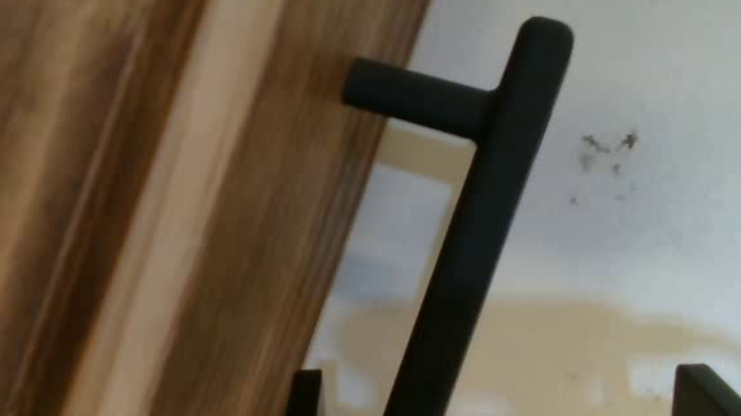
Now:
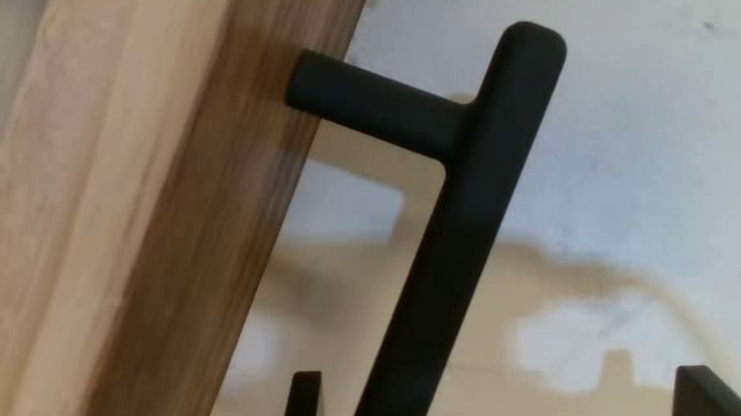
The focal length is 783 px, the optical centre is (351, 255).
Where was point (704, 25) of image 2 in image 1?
out of view
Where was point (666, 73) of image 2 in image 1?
out of view
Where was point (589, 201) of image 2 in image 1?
out of view
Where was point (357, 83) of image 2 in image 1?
moved
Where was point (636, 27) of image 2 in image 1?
out of view
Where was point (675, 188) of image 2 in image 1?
out of view
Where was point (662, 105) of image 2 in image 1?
out of view
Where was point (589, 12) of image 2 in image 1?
out of view
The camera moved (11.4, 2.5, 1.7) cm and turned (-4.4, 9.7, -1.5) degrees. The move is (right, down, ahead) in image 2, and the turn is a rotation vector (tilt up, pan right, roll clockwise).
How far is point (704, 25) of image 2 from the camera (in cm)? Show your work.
In image 1: out of view, so can't triangulate
Depth by eye ≈ 23.4 cm
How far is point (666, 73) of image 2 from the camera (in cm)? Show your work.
In image 1: out of view, so can't triangulate
Depth by eye ≈ 23.5 cm
